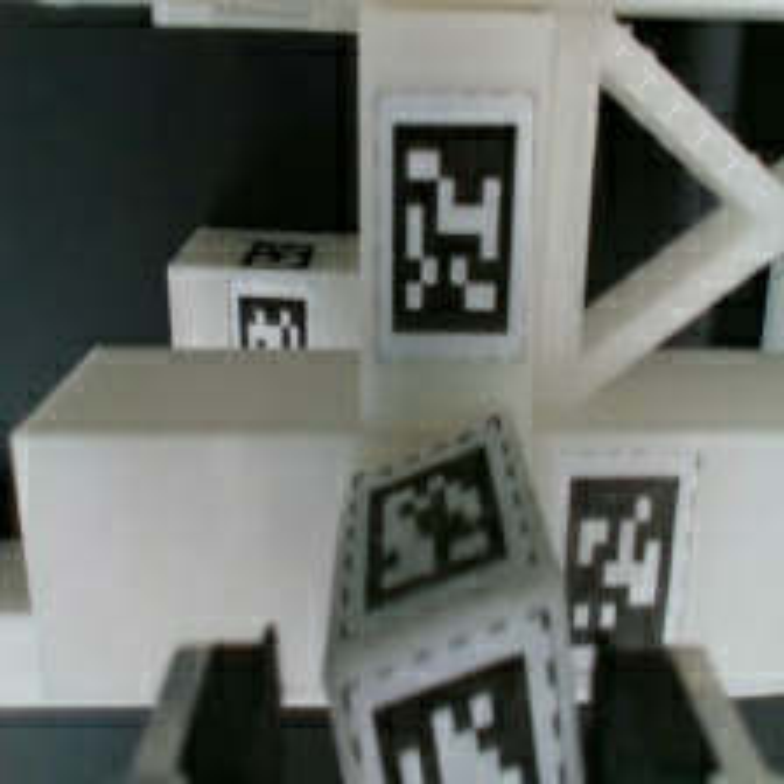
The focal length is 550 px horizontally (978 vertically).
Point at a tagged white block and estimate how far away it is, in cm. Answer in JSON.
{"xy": [446, 656], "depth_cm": 6.8}
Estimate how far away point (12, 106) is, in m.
0.181
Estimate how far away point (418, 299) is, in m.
0.092
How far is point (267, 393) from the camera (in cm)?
10.3
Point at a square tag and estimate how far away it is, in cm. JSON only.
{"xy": [453, 169], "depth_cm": 8.8}
